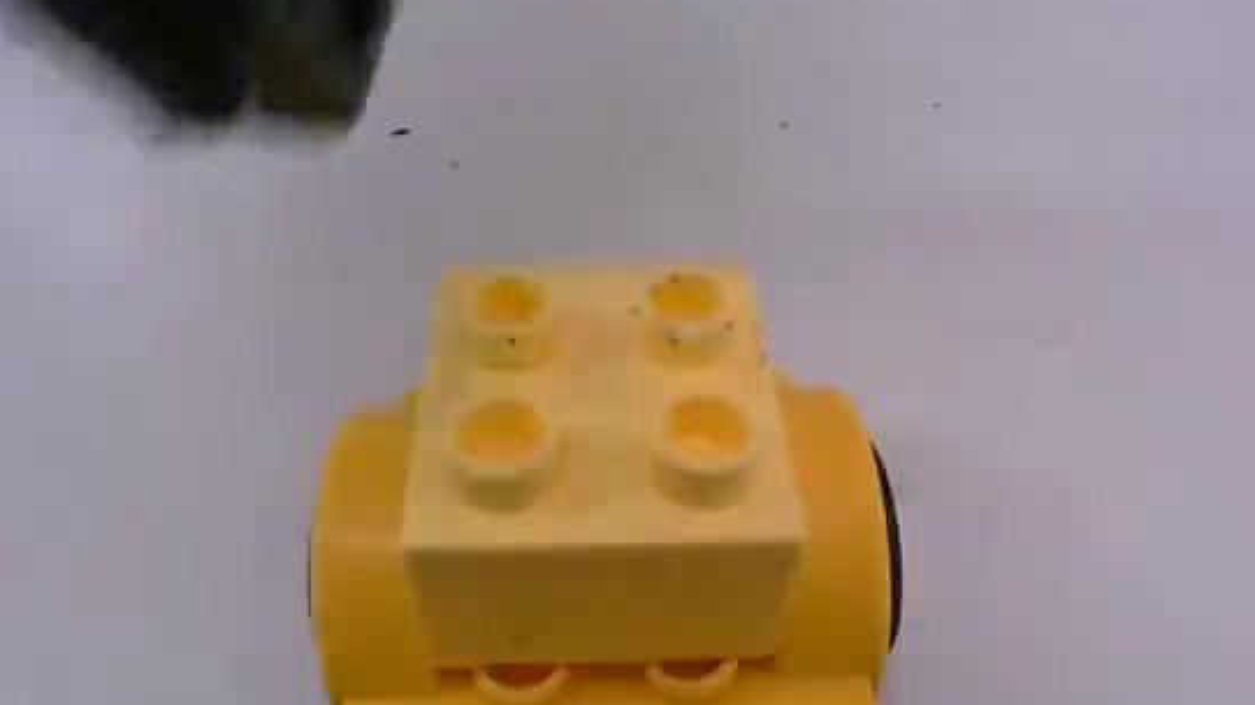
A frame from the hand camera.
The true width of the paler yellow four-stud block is 33 mm.
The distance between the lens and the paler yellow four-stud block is 76 mm.
